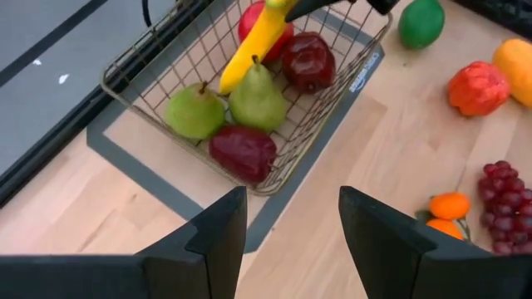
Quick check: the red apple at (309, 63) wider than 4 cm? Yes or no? yes
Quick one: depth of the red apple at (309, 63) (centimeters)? Roughly 35.4 cm.
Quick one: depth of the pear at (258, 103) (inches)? Around 13.3 in.
